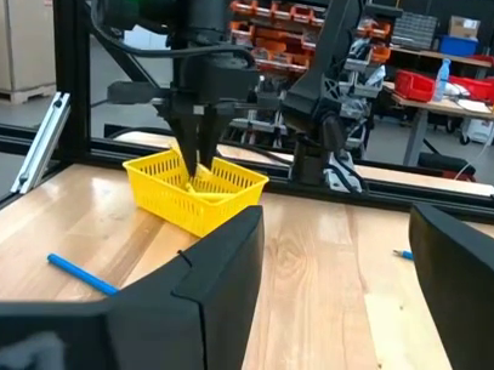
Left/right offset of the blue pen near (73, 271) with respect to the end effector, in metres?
0.223 m to the left
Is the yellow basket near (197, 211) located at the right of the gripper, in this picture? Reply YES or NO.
NO
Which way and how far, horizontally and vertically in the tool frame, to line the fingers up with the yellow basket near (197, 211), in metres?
0.126 m to the left, 0.162 m down
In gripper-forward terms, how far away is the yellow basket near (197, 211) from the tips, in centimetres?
29.3 cm
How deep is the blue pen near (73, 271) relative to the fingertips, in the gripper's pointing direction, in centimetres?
20.5 cm
